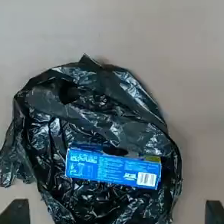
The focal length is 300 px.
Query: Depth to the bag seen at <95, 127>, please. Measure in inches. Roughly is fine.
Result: 20 in.
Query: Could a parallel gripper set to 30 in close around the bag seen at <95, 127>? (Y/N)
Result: Y.
